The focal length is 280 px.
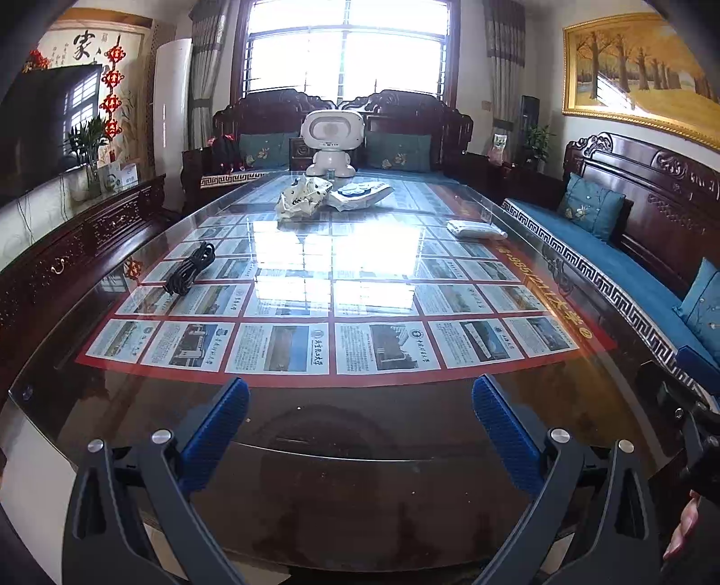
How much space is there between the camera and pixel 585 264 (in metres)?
0.807

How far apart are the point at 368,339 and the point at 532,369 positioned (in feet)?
0.593

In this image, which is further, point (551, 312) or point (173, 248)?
point (173, 248)

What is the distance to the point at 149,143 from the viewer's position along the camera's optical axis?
1.597m

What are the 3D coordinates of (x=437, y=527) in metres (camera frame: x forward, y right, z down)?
(0.129, 0.049, 0.146)

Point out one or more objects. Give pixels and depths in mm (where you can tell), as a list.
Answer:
- TV cabinet (81, 243)
- white robot toy (331, 142): 991 mm
- white tissue pack (475, 228): 549 mm
- crumpled white wrapper (303, 197): 573 mm
- glass-topped table (360, 423)
- flat white-and-blue snack package (360, 195): 651 mm

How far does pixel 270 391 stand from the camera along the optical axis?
0.214 m

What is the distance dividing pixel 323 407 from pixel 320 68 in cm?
265.3

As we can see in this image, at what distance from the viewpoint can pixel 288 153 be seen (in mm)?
1886

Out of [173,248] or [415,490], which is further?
[173,248]

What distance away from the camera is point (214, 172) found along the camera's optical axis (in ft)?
5.450

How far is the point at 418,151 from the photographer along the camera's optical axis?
6.237 feet

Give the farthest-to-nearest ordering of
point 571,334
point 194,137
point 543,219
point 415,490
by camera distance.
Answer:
point 194,137 > point 543,219 > point 571,334 > point 415,490

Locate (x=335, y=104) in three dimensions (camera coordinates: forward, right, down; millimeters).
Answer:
(1892, -220, -1648)

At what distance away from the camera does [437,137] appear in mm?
1913

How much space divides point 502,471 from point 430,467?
0.193 ft

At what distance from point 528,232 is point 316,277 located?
2.052ft

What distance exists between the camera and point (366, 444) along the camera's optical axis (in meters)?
0.183
